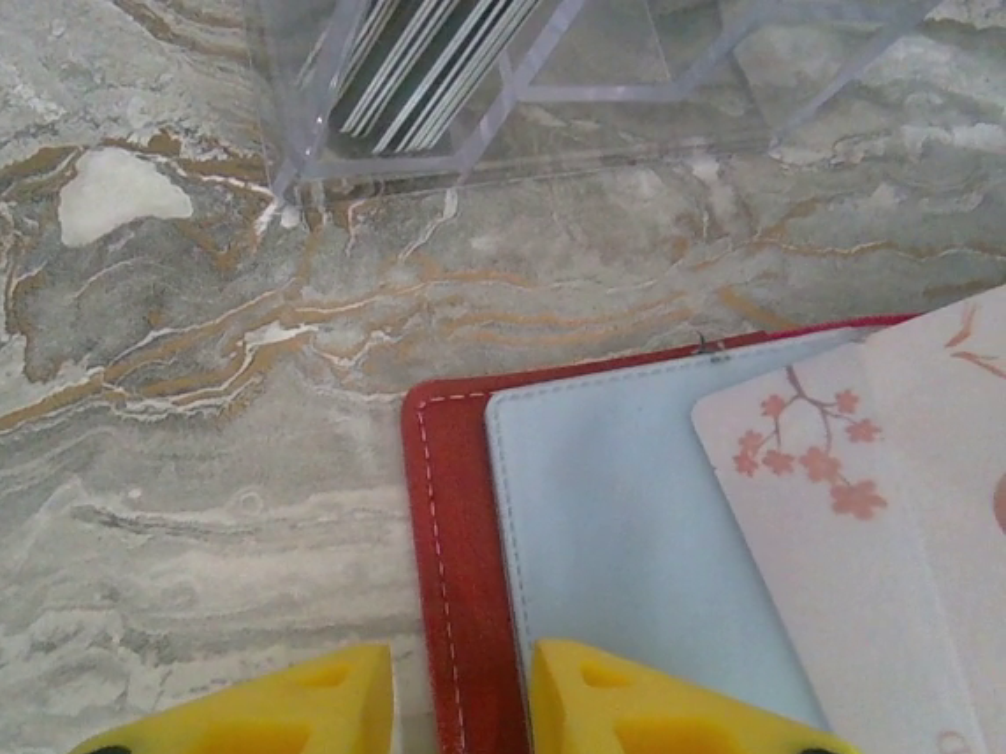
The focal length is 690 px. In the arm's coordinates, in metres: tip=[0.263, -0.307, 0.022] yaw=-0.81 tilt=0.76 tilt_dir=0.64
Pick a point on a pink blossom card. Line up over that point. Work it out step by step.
Pink blossom card: pixel (859, 457)
Where the gripper would land: (457, 680)
Offset right in the picture ≈ 0.052 m
Offset up in the picture ≈ 0.029 m
Picture right, in the arm's axes = (cos(yaw), sin(yaw)) = (cos(-0.81), sin(-0.81)) = (0.689, -0.724)
Picture up, in the arm's axes = (-sin(yaw), cos(yaw)) = (0.724, 0.689)
Move = offset right × picture right + offset up × picture up = 0.052 × (0.689, -0.724) + 0.029 × (0.724, 0.689) = (0.057, -0.018) m
Target = tip + move = (0.263, -0.307) + (0.057, -0.018) = (0.320, -0.325) m
Distance to move = √(0.057² + (-0.018)²) = 0.060 m
Already lined up (within 0.02 m)? 0.060 ≥ 0.02, so no
